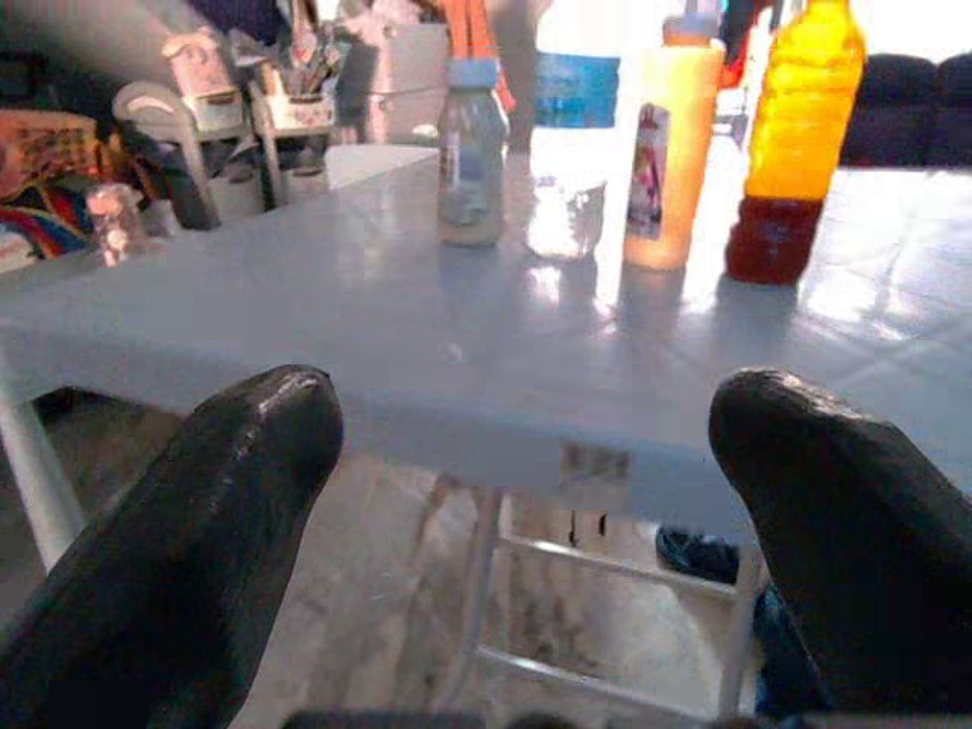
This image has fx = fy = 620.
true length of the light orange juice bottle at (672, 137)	0.149 m
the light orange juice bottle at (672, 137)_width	0.048 m
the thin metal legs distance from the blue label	0.656 m
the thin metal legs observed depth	0.859 m
